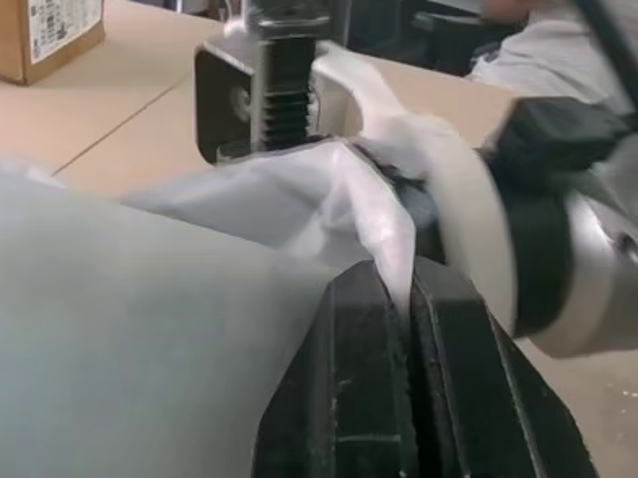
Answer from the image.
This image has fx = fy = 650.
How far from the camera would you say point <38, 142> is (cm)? 40.1 centimeters.
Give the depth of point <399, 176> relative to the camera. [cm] 12.5 centimeters.
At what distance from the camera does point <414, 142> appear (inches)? 5.3 inches.
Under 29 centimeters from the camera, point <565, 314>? Yes.
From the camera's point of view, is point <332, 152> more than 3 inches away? Yes.
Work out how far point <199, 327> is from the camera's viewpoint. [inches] 3.5 inches.
